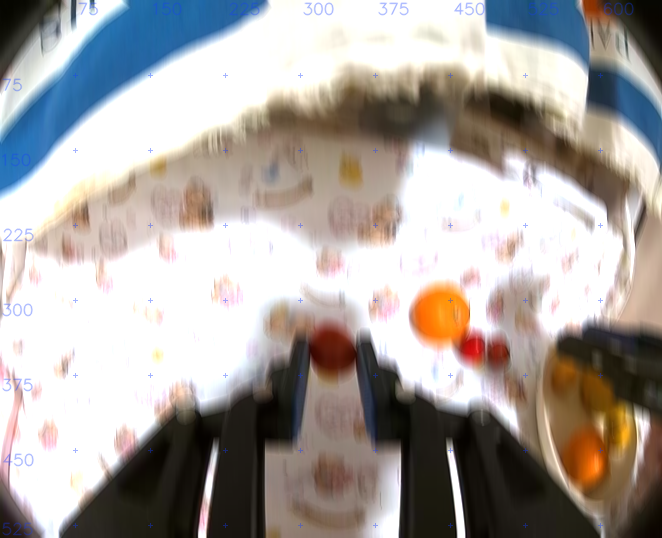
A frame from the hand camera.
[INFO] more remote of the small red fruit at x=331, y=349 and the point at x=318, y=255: The point at x=318, y=255.
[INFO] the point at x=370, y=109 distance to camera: 6.2 inches.
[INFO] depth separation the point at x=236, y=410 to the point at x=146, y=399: 2.4 inches.
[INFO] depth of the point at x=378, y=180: 6.0 inches.
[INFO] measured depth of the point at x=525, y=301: 9.3 inches.
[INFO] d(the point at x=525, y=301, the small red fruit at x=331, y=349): 10.4 inches.
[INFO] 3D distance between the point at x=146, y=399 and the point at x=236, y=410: 4.9 inches.
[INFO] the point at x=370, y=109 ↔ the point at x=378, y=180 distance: 2.5 inches.
